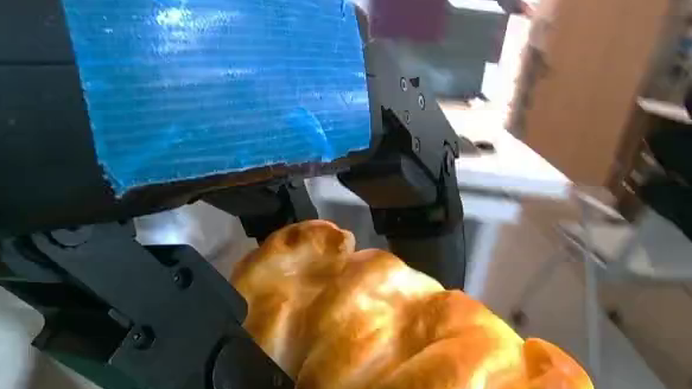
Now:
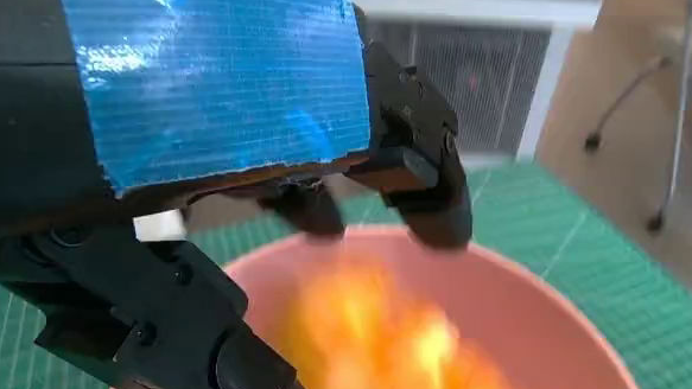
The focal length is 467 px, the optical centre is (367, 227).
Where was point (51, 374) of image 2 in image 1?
out of view
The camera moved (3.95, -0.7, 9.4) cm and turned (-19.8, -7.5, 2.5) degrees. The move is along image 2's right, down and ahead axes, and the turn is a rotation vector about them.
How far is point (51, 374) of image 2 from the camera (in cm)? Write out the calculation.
In image 1: out of view, so can't triangulate
Depth by eye ≈ 27.3 cm
